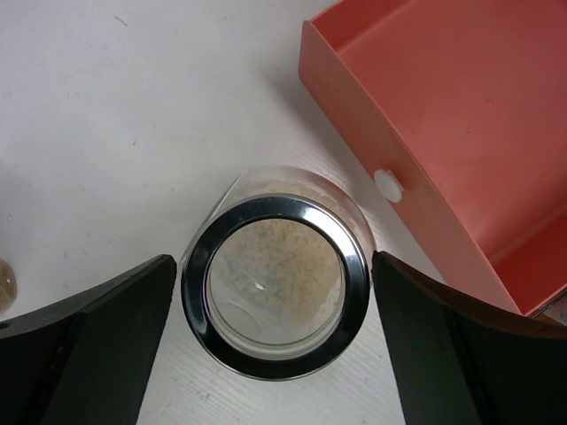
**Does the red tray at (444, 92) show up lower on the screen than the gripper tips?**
No.

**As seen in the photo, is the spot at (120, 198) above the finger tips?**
Yes.

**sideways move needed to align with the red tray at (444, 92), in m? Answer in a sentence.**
Measured sideways from the fingers, the position of the red tray at (444, 92) is 0.11 m right.

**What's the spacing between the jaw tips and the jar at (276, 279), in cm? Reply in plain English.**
Straight-line range from the fingertips to the jar at (276, 279): 8 cm.

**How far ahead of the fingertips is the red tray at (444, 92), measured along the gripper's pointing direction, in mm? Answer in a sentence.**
Ignoring sideways offset, the red tray at (444, 92) is ahead of the fingertips along the approach axis by 130 mm.

